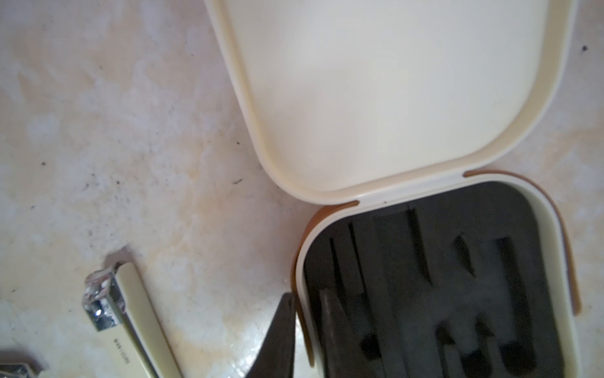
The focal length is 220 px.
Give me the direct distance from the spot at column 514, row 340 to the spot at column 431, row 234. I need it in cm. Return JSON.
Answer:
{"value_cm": 6.0}
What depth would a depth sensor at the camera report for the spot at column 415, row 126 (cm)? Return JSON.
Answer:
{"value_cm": 8.9}
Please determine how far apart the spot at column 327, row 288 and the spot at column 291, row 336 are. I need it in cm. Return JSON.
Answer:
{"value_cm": 2.4}
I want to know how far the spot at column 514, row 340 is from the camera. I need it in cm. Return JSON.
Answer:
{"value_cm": 9.5}
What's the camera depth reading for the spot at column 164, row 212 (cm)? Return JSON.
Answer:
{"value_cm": 11.4}
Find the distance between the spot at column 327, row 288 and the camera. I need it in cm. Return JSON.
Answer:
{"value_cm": 9.4}
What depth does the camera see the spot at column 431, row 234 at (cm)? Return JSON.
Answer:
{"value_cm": 9.2}
